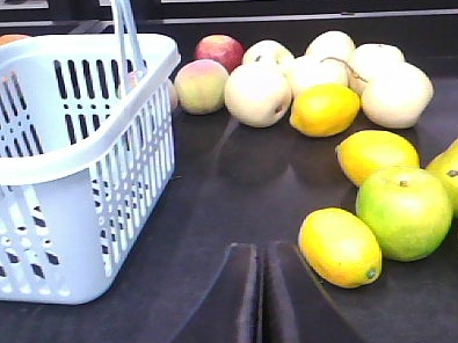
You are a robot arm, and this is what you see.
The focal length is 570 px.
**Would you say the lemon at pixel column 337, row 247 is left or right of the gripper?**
Right

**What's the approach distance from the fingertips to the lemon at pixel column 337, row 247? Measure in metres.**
~0.293 metres

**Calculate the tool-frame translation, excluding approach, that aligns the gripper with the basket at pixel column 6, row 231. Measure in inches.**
7.3 inches left; 5.8 inches down

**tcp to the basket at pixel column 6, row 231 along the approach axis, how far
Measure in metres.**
~0.284 metres

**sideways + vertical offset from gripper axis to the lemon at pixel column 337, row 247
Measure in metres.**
0.067 metres right; 0.170 metres down

